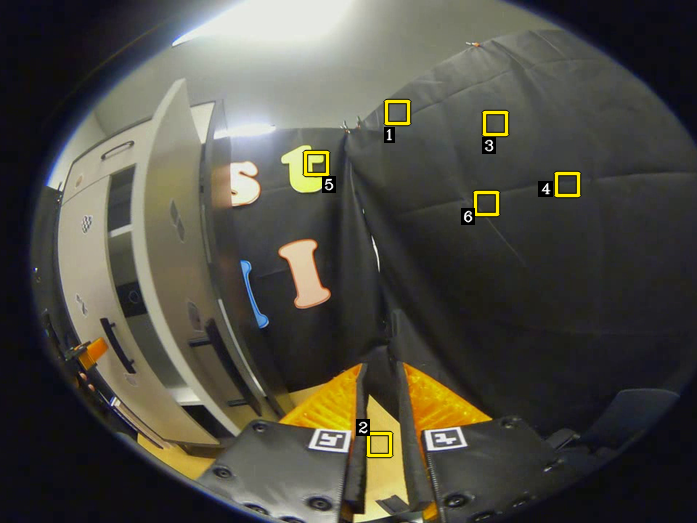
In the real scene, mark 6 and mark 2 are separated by 33 inches, point to point.
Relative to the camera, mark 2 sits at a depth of 19 inches.
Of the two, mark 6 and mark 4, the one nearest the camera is mark 4.
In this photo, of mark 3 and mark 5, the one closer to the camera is mark 3.
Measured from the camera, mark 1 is 28 inches away.
